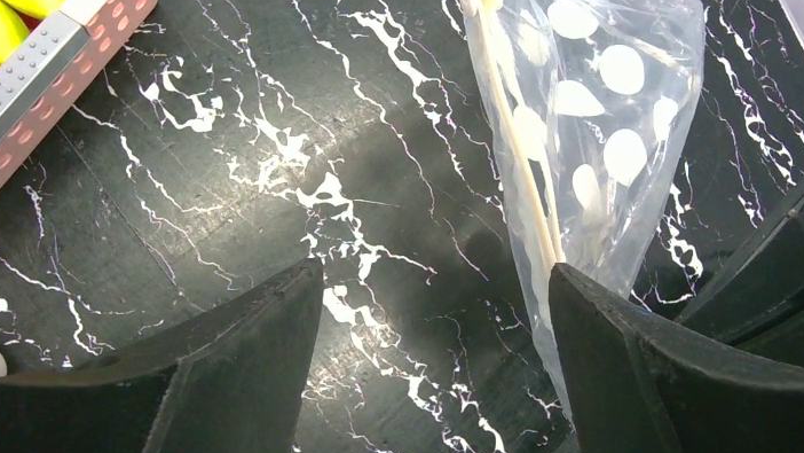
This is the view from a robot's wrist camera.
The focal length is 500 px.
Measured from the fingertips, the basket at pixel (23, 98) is 17.6 cm away.
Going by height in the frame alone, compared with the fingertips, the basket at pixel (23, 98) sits higher.
